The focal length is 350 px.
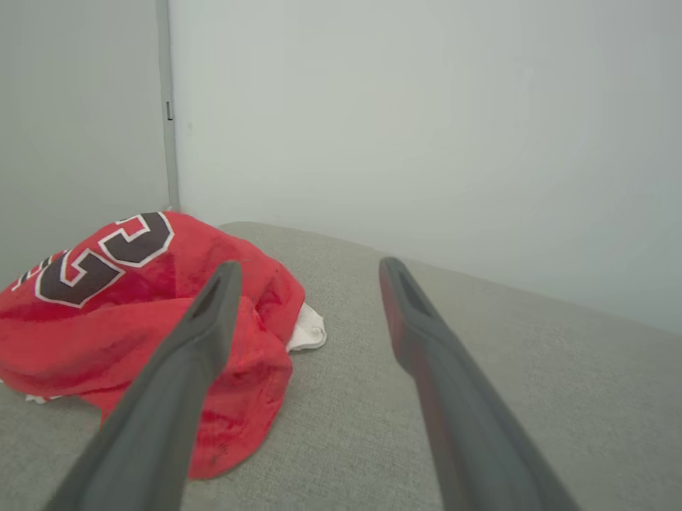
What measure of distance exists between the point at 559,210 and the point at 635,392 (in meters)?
0.344

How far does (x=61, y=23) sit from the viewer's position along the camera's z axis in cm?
46.3

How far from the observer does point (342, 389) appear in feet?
0.871

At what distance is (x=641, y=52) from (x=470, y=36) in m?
0.235

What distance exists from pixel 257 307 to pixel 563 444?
246 millimetres

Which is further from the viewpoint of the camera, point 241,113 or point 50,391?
point 241,113

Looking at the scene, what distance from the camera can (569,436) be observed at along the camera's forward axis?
0.258 metres

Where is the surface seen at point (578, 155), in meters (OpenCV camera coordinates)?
(0.368, -0.155, 0.542)

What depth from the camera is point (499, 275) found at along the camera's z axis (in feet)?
2.129

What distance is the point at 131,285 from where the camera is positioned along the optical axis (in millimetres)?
231

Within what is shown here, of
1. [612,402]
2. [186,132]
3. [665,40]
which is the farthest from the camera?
[186,132]

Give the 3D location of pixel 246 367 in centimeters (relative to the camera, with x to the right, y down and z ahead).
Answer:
(-5.8, 6.9, 21.4)

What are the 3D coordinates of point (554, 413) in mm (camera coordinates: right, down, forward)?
(165, 123, 275)

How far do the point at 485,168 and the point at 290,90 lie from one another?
0.370 meters

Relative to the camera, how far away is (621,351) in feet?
1.209

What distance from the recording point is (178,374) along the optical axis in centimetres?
6.8

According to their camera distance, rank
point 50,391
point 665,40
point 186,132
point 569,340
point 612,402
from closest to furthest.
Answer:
point 50,391 < point 612,402 < point 569,340 < point 665,40 < point 186,132

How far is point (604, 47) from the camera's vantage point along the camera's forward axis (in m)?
0.482

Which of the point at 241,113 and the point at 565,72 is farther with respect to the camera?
the point at 241,113

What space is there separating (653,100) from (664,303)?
333 millimetres

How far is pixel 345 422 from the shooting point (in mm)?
242

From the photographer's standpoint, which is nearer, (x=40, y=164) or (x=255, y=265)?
(x=255, y=265)

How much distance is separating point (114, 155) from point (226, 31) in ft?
1.005
